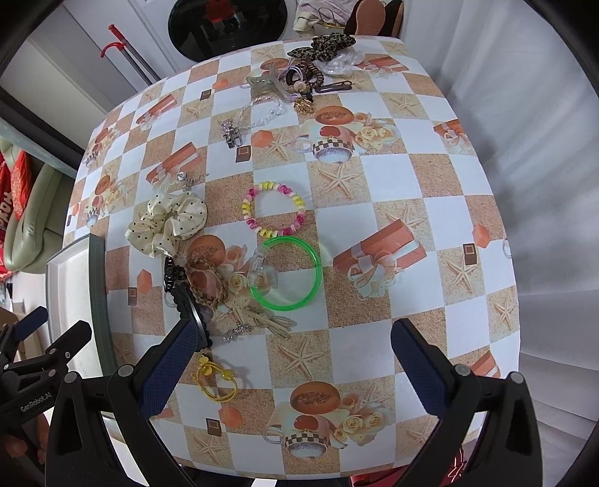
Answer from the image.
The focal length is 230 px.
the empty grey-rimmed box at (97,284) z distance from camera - 256 mm
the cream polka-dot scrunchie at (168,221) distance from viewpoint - 245 mm
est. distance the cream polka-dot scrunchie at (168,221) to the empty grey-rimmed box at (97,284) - 172 mm
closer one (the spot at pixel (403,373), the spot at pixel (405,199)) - The spot at pixel (403,373)
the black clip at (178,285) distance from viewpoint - 247 mm
